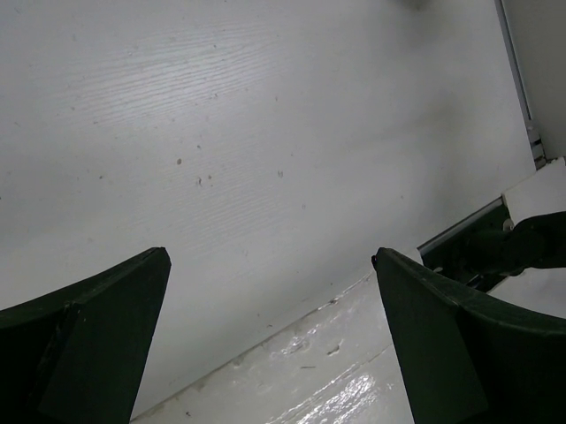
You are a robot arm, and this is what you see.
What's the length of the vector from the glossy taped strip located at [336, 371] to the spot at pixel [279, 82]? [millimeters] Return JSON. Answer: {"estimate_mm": 341}
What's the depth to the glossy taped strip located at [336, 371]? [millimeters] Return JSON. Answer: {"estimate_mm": 409}
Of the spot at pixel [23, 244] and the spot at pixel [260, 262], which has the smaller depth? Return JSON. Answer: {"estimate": "spot at pixel [23, 244]"}
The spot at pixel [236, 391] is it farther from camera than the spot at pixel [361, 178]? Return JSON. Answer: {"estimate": false}
